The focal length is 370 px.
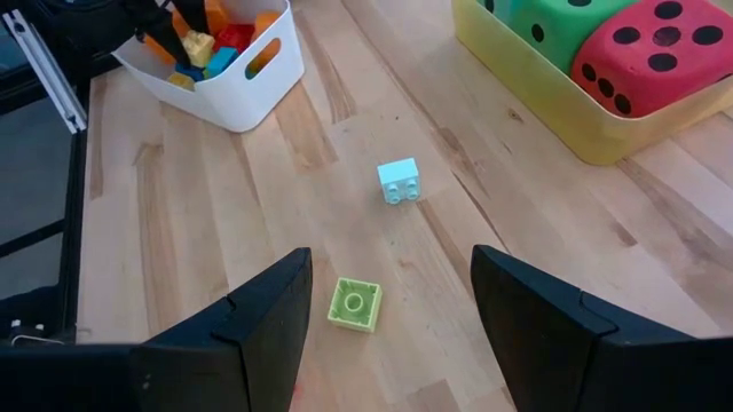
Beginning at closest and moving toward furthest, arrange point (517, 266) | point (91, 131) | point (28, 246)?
point (517, 266)
point (91, 131)
point (28, 246)

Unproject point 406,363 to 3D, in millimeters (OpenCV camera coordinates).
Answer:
(30, 113, 263)

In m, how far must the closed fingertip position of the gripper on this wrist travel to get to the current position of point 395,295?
0.19

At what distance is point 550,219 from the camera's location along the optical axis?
0.30m

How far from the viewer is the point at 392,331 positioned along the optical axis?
0.906 feet

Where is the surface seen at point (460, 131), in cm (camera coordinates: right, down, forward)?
(9.4, -7.0, 36.2)

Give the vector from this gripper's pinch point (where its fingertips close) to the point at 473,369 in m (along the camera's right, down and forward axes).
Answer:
(0.064, 0.095, 0.144)

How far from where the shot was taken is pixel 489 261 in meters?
0.10

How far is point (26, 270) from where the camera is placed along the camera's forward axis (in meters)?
1.44

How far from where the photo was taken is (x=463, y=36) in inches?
16.39

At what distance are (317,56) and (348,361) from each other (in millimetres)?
358

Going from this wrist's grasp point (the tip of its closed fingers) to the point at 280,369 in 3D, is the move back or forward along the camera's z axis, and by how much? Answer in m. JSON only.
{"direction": "back", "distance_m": 0.034}

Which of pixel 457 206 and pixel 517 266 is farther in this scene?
pixel 457 206

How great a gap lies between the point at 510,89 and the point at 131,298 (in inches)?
16.19

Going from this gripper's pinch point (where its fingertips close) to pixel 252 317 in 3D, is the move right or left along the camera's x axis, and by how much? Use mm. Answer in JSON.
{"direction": "left", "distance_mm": 30}

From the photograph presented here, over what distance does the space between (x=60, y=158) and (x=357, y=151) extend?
39.3 centimetres

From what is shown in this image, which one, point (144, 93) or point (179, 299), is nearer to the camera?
point (179, 299)

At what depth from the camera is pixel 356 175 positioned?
357 millimetres

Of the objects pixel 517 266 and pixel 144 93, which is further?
pixel 144 93

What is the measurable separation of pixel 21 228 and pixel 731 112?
218.0 cm

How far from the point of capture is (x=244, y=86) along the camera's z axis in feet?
1.22

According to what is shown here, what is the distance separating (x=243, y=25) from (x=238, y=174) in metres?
0.20

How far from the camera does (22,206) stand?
1639mm

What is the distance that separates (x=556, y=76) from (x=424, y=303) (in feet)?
0.68

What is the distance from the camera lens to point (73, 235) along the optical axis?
382 millimetres

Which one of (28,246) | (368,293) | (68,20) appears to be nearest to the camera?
(368,293)

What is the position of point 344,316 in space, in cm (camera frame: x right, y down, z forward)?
(-1.4, 8.2, 27.1)
